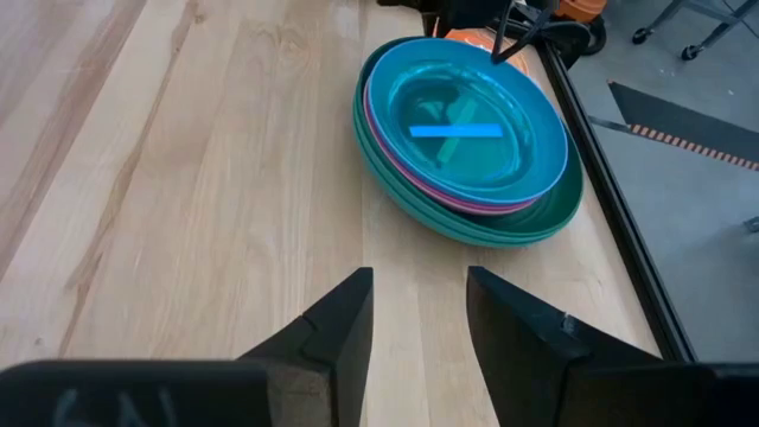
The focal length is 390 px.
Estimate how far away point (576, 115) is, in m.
0.52
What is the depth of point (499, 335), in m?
0.08
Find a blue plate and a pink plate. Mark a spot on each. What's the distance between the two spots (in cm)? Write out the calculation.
Blue plate: pixel (465, 116), depth ≈ 37.9 cm
Pink plate: pixel (465, 206), depth ≈ 31.2 cm
Difference in the image plane ≈ 9.1 cm
Depth difference = 37.9 - 31.2 = 6.7 cm
Straight-line distance = sqrt(difference in the image plane^2 + depth difference^2) = sqrt(9.1^2 + 6.7^2) = 11.3 cm
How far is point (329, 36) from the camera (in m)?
0.47
